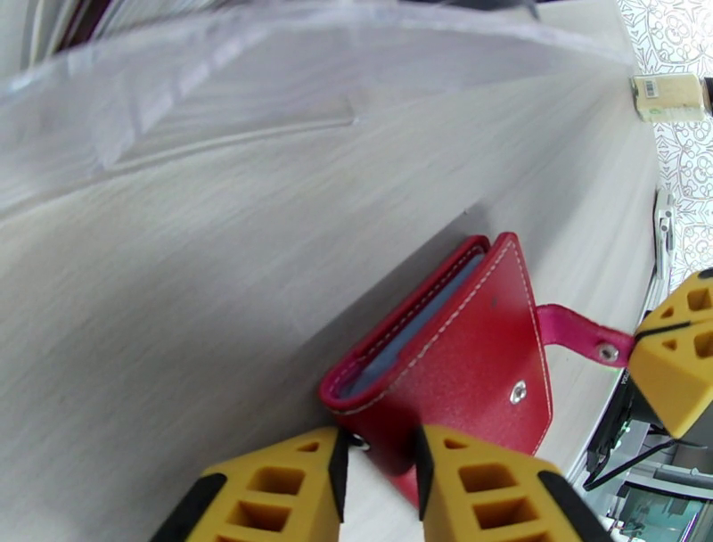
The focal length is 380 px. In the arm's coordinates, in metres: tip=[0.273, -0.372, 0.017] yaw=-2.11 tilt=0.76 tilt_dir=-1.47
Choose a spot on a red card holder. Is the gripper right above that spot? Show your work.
Red card holder: at (471, 375)
Where the gripper would land: (377, 451)
Offset right in the image ≈ 0.023 m
Offset up in the image ≈ 0.020 m
Image right, in the arm's axes = (cos(yaw), sin(yaw)) = (cos(-2.11), sin(-2.11)) = (-0.513, -0.858)
Image up, in the arm's axes = (-sin(yaw), cos(yaw)) = (0.858, -0.513)
Move = offset right × image right + offset up × image up = 0.023 × (-0.513, -0.858) + 0.020 × (0.858, -0.513) = (0.005, -0.030) m
New position = tip + move = (0.273, -0.372) + (0.005, -0.030) = (0.278, -0.402) m
Length of the move = √(0.005² + (-0.030)²) = 0.030 m
Lined up (within 0.02 m)? 0.030 ≥ 0.02, so no
